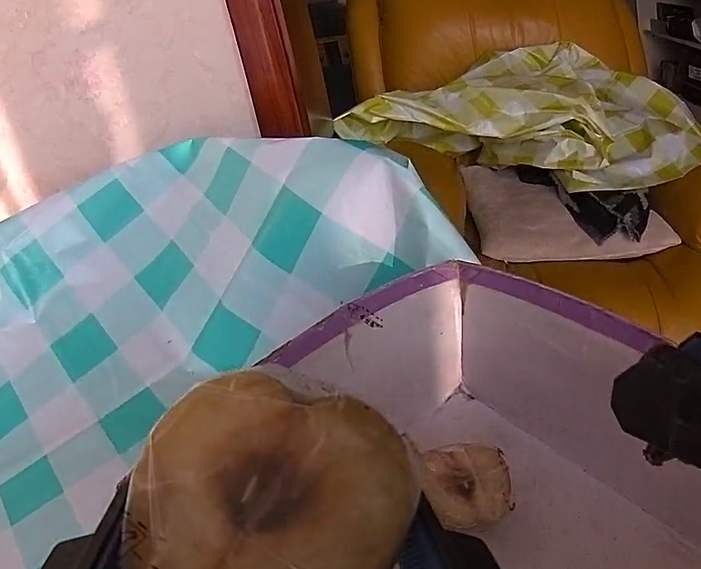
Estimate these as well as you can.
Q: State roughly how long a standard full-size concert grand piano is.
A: A concert grand piano is about 2.7 metres long.
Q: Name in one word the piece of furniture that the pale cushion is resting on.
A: armchair
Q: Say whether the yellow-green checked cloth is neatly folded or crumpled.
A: crumpled
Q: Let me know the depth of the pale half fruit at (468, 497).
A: I'd say 10.4 in.
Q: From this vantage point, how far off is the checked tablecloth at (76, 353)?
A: Maybe 17.4 in.
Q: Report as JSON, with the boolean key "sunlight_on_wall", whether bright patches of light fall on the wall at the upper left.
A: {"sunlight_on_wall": true}
